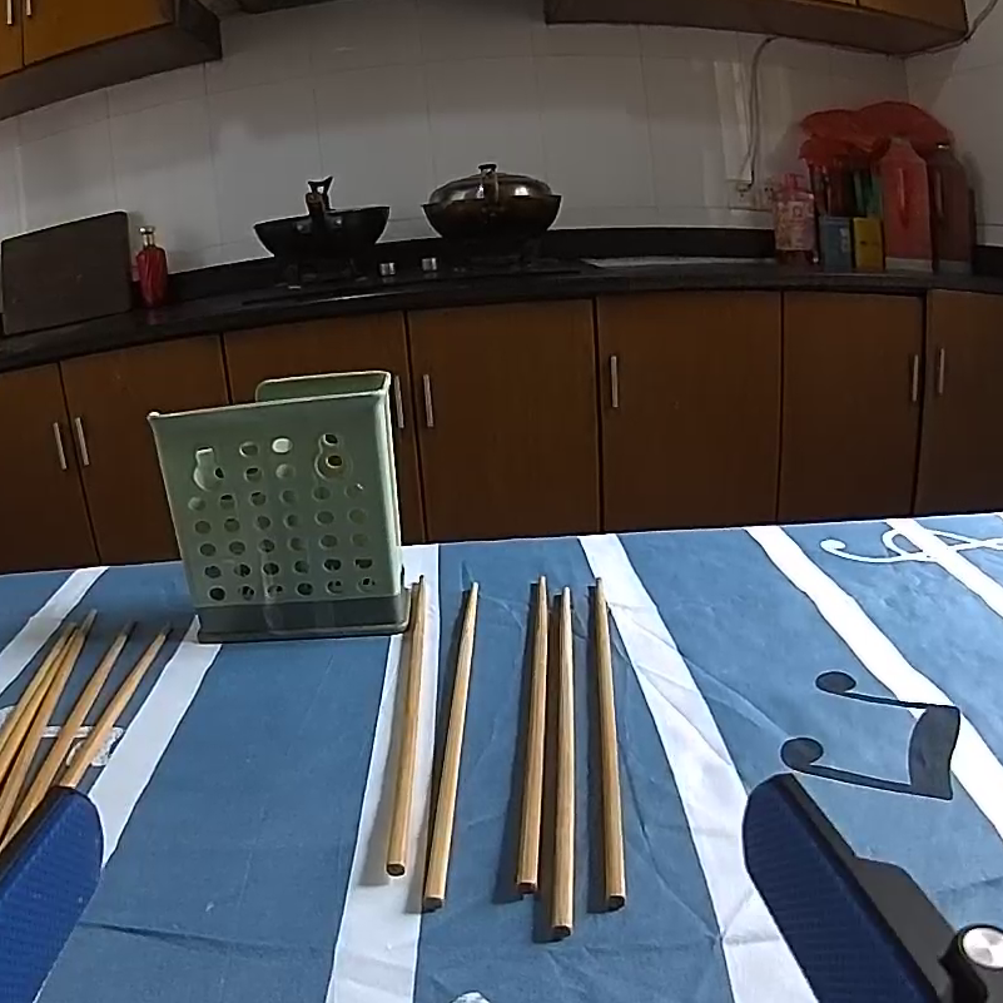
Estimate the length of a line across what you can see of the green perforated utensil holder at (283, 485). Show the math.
Real span ≈ 13.2 cm
Edge pixels: (172, 515), (398, 501)
Span in pixels = √((398 - 172)² + (515 - 501)²) = 226 px
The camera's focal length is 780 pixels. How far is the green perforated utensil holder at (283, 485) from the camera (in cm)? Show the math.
Distance = focal length × real span / span in pixels = 780 × 13.2 / 226 = 45.6 cm
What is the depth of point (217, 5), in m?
1.582
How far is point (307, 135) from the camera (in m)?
1.844
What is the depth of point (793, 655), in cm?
39.2
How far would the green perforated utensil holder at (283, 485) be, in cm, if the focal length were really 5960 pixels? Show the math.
Distance = focal length × real span / span in pixels = 5960 × 13.2 / 226 = 348.1 cm
